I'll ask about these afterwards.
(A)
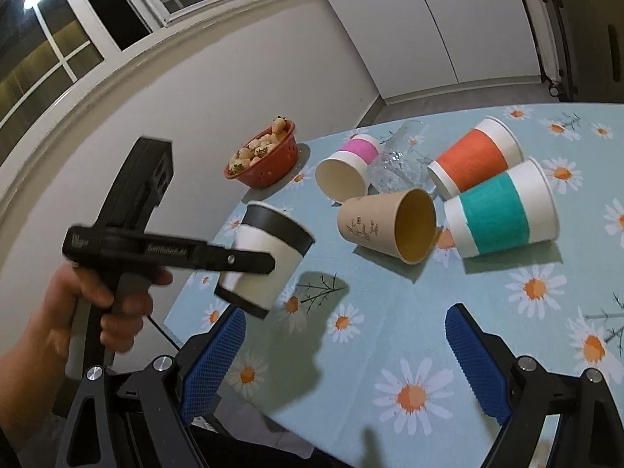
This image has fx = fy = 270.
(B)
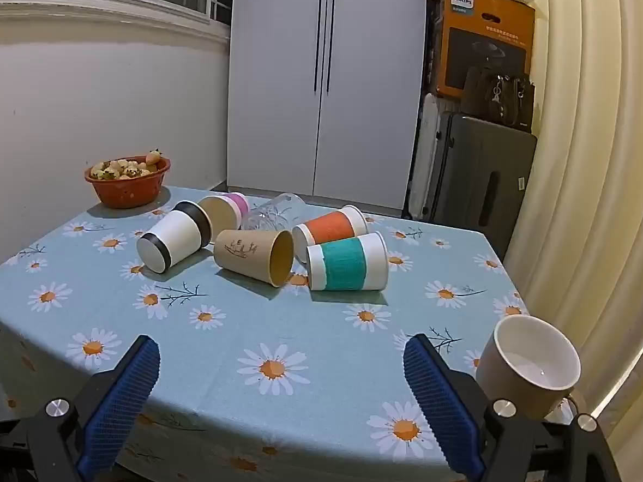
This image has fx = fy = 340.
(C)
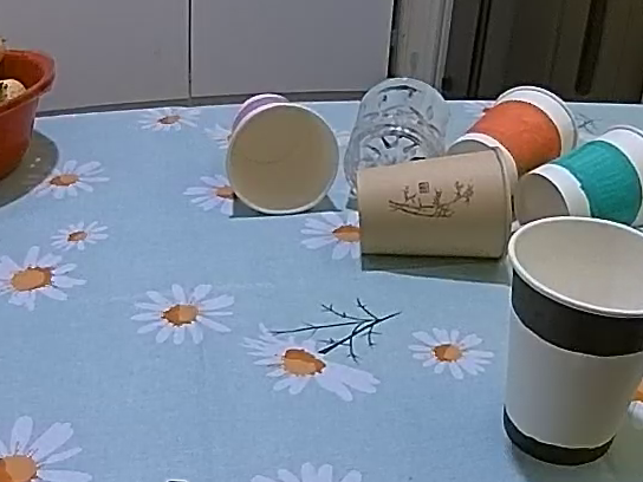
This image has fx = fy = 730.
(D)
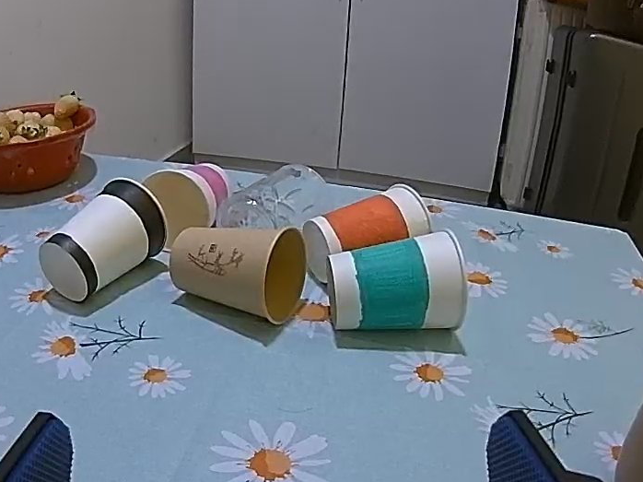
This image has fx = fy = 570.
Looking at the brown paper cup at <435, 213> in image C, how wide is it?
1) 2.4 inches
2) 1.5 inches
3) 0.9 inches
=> 1) 2.4 inches
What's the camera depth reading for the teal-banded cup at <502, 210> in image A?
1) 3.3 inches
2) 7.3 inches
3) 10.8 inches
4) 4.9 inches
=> 2) 7.3 inches
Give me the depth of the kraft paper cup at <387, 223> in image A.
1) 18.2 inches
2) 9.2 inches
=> 2) 9.2 inches
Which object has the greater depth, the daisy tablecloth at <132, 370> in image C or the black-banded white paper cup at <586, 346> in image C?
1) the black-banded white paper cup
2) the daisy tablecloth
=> 2) the daisy tablecloth
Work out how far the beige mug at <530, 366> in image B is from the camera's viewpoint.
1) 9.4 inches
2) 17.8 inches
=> 1) 9.4 inches
